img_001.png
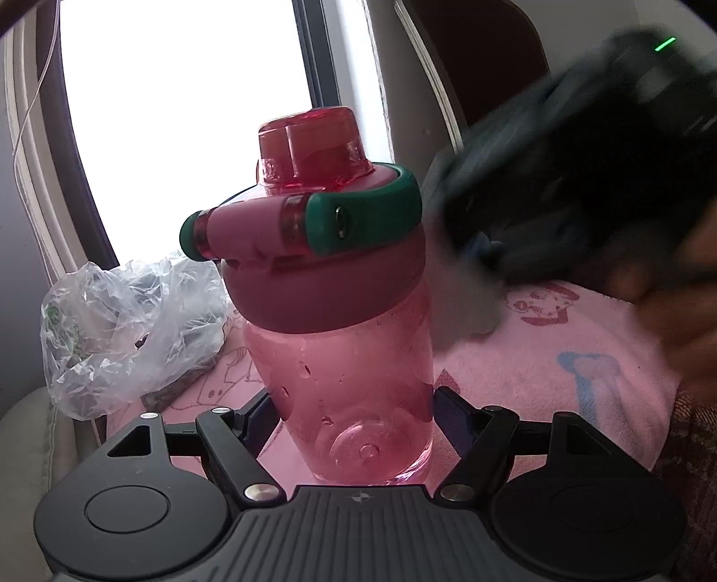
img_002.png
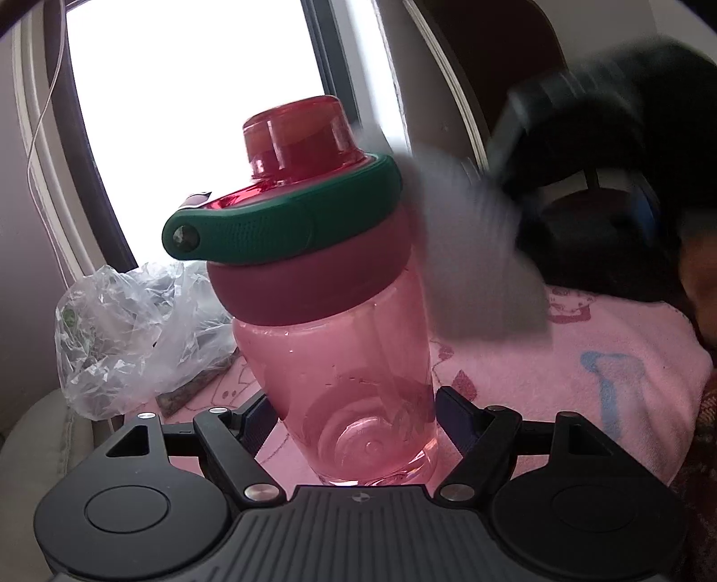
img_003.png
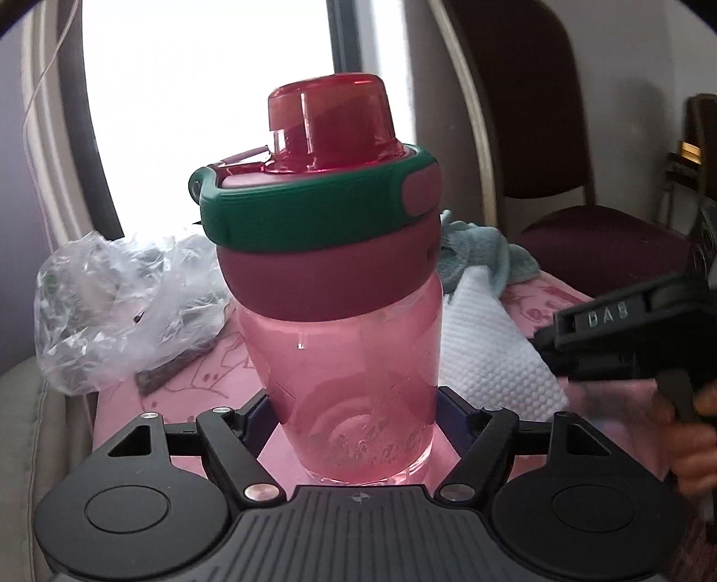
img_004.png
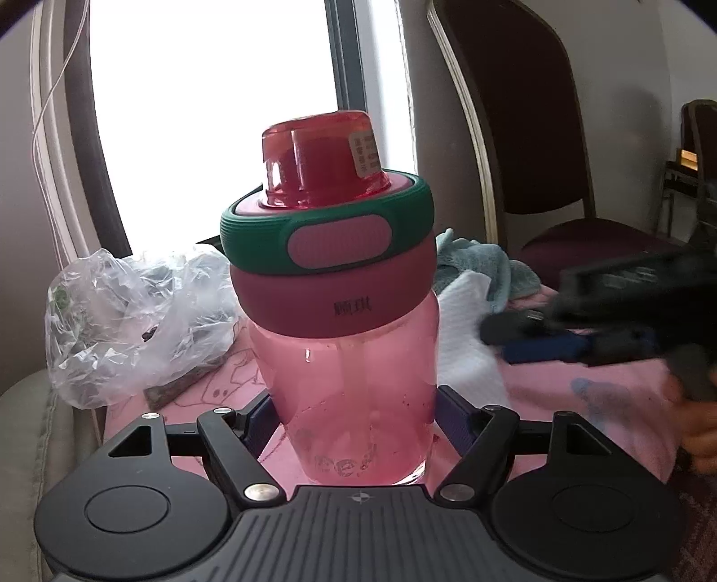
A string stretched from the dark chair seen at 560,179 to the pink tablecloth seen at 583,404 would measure 51.5 centimeters.
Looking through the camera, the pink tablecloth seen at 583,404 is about 19.5 centimeters away.
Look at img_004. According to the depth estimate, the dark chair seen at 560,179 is 54.1 centimeters from the camera.
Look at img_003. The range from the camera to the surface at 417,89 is 47.4 centimeters.
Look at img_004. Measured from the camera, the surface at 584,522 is 3.9 centimeters away.
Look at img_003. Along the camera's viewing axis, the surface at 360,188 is 6.8 centimeters out.
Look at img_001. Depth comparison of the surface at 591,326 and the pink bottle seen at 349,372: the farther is the surface at 591,326.
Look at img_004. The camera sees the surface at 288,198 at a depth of 7.6 centimeters.
